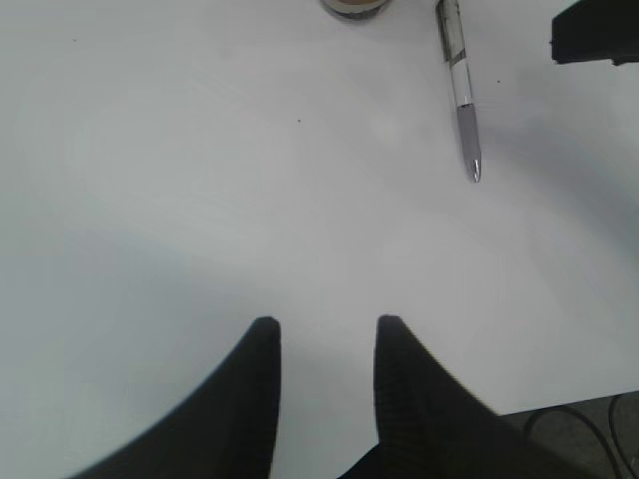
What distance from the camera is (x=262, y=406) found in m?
0.092

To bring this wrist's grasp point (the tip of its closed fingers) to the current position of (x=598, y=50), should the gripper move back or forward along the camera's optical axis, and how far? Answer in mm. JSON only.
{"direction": "forward", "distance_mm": 117}

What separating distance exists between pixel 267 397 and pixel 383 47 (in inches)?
11.95

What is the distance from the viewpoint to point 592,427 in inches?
14.82

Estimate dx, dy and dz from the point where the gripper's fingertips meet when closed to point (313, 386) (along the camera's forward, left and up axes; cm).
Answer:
(20.2, 0.7, -7.5)

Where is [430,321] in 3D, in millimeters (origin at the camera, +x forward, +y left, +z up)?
(345, -78, -69)

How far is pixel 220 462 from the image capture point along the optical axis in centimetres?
6.4

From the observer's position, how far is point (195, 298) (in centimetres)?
30.9

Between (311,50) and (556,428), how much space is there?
32.9 cm

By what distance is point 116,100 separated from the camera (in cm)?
30.6

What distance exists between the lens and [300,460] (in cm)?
31.8

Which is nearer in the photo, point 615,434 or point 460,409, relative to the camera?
point 460,409

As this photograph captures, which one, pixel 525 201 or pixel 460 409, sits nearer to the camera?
pixel 460 409

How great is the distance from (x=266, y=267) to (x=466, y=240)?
0.146 m

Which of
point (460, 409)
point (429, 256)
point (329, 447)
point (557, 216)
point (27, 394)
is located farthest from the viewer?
point (557, 216)

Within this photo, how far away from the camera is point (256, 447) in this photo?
8.6 cm

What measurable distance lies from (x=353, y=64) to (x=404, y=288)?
161 mm

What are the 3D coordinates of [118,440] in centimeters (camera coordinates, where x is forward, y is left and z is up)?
(29.5, 12.0, -12.9)

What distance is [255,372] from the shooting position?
0.090 metres

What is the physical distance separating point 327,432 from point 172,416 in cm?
27.0

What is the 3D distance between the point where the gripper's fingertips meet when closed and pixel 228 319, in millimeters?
204

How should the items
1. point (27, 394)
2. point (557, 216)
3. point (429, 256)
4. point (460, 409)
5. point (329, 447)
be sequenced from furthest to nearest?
point (557, 216) > point (429, 256) > point (329, 447) > point (27, 394) > point (460, 409)

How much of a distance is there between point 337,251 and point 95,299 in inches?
6.04

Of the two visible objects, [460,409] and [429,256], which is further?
[429,256]

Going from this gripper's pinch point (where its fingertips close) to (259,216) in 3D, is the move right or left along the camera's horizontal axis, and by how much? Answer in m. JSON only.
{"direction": "left", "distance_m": 0.042}

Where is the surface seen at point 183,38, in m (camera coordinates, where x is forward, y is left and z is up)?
(0.318, 0.088, 0.119)

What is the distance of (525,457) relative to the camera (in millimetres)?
65
